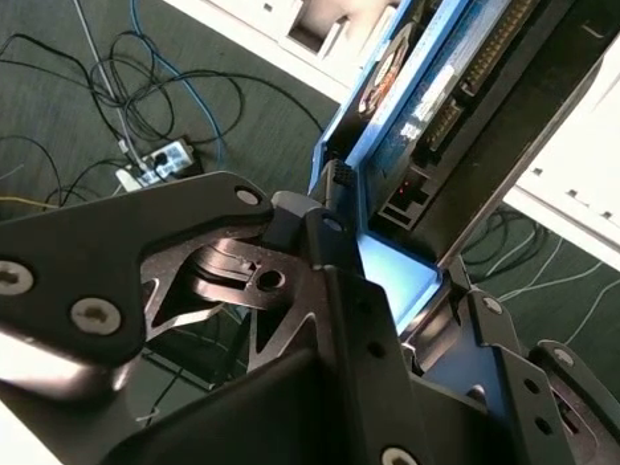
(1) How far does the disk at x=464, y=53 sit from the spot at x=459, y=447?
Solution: Best guess: 0.089 metres.
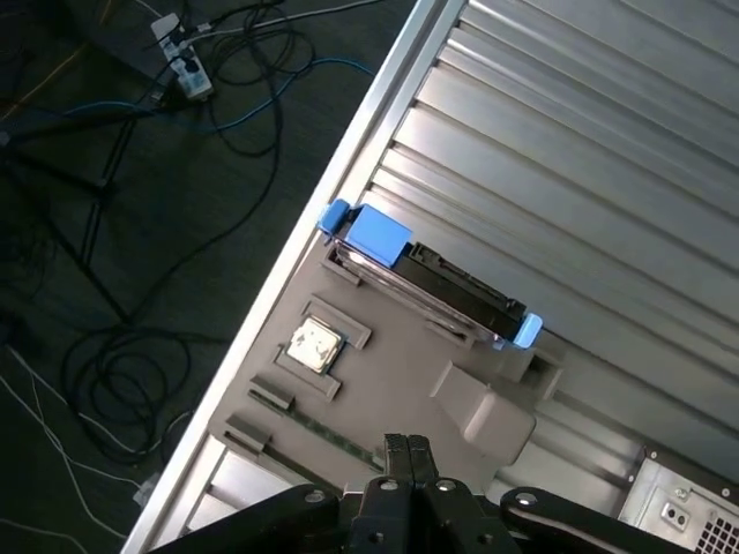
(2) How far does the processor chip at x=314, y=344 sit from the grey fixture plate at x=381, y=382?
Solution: Best guess: 0.062 metres.
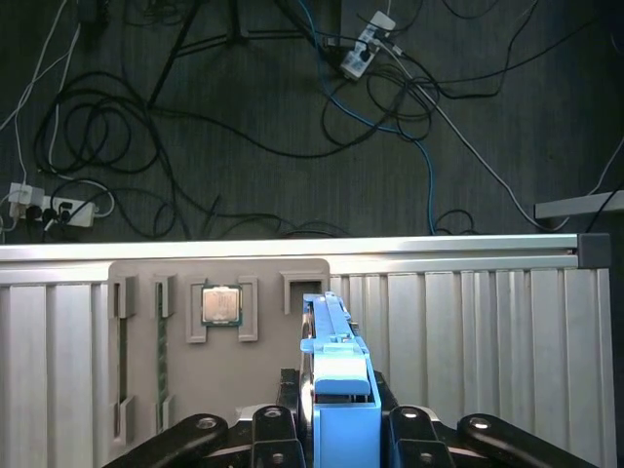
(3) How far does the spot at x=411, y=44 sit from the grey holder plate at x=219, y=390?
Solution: Best guess: 1.281 metres.
